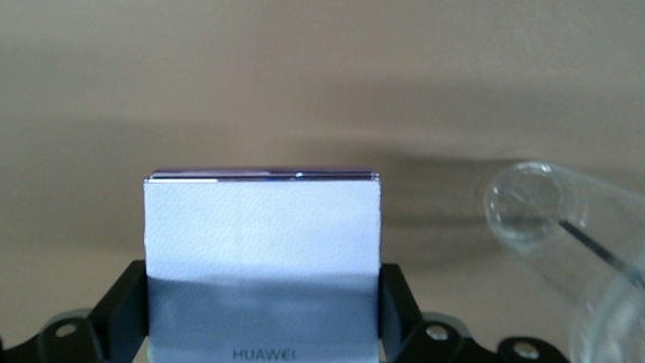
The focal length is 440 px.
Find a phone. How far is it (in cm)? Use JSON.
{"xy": [262, 256], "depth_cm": 14.0}
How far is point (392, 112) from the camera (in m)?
0.284
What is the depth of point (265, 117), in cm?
28.4
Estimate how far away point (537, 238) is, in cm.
30.3
